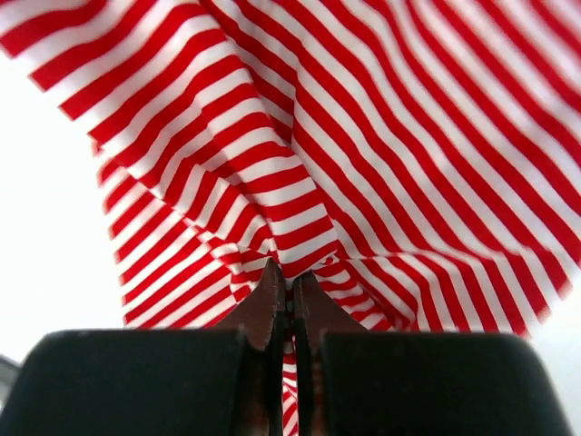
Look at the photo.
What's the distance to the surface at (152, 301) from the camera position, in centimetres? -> It's about 17.3 centimetres away.
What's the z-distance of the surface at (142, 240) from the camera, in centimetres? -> Somewhere near 16.4 centimetres.
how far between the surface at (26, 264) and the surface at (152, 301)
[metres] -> About 0.071 metres, straight-line.
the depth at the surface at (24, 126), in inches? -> It's 6.1 inches away.
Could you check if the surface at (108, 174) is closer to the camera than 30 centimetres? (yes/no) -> Yes
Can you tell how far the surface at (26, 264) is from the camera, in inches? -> The depth is 7.1 inches.
